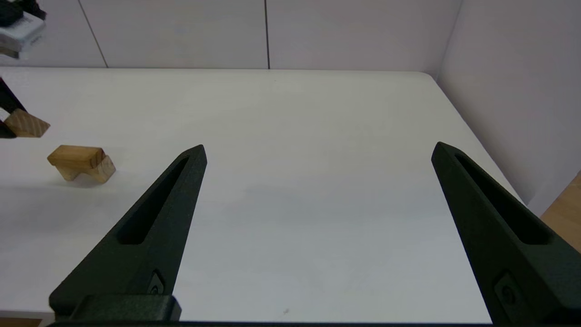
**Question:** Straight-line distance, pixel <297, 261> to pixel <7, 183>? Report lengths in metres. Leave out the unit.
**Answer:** 0.413

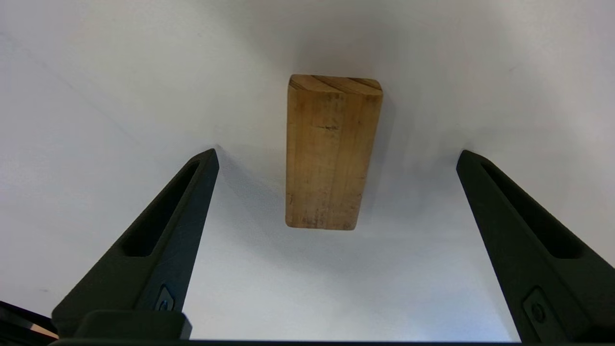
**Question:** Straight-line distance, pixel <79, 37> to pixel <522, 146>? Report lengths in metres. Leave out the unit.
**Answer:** 0.172

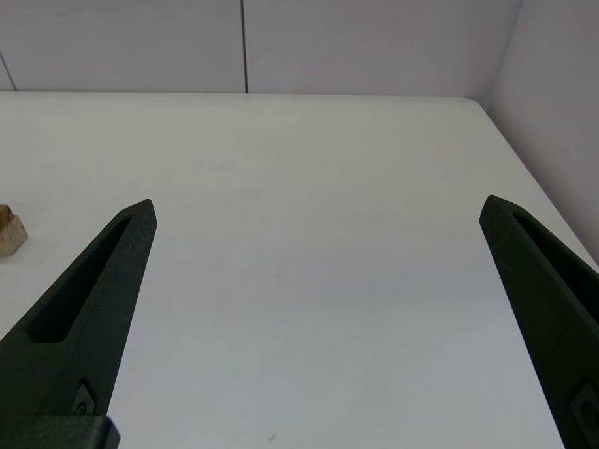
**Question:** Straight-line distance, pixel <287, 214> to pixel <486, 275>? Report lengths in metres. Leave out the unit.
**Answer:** 0.198

